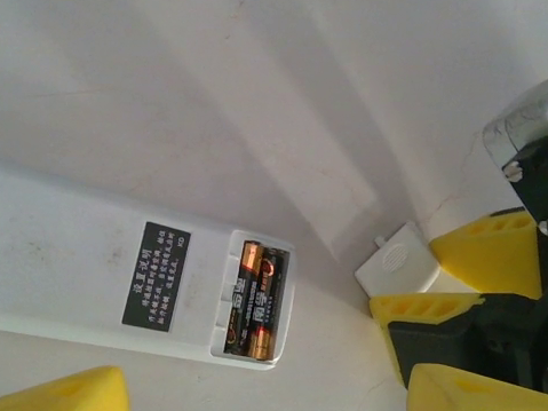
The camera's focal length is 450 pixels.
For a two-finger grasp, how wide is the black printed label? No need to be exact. Approx. 16 mm.
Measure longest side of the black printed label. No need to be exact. Approx. 37 mm.
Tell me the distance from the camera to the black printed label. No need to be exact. Approx. 164 mm.
